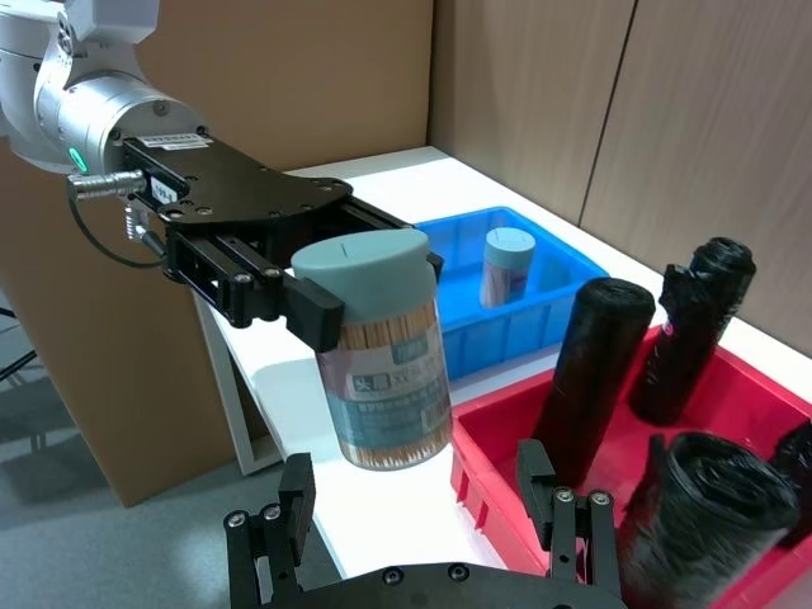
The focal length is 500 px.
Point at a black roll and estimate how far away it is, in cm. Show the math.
Pixel: (613, 310)
Edge pixels: (557, 367), (618, 392)
Apparent size = √((618 − 557)² + (392 − 367)²) = 66 px
True size ≈ 4.0 cm
Distance from the camera = focal length × true size / apparent size = 500 × 4.0 / 66 = 30.3 cm
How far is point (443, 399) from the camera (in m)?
0.188
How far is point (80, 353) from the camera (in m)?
0.783
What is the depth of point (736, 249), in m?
0.339
